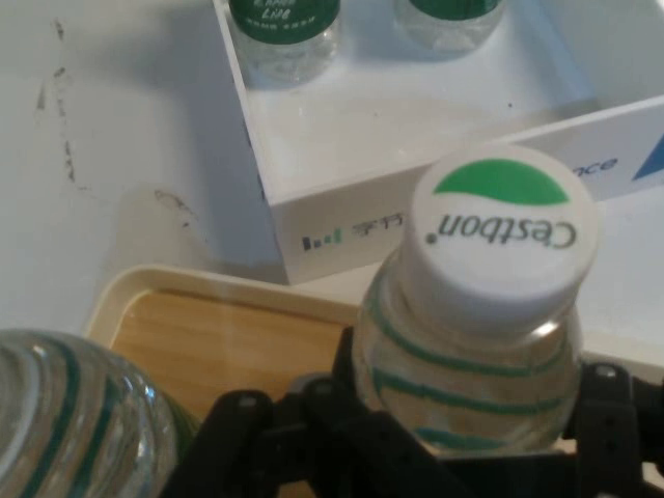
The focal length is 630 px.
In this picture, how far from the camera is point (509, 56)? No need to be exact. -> 37 cm
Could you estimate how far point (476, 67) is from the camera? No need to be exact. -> 36 cm
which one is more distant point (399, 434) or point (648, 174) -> Point (648, 174)
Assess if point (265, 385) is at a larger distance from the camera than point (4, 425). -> Yes
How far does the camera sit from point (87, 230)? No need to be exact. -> 33 cm
